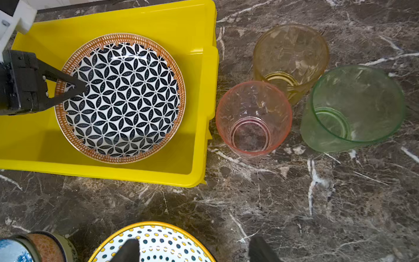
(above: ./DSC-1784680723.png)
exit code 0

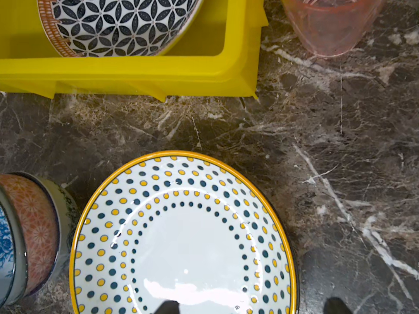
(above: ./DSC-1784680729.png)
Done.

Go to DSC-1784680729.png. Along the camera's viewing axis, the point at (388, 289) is 19.5 centimetres out.
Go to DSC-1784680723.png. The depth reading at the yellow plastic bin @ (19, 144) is 32.9 centimetres.
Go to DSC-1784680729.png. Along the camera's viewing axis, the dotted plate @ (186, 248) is 25.1 centimetres out.
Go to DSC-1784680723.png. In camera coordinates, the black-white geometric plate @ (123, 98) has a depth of 32.5 centimetres.
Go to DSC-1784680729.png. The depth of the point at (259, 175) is 24.8 centimetres.
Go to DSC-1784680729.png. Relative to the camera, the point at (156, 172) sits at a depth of 25.0 centimetres.
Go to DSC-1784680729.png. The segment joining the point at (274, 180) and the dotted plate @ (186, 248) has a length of 10.2 centimetres.
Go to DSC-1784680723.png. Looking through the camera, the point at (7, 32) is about 23.2 centimetres away.
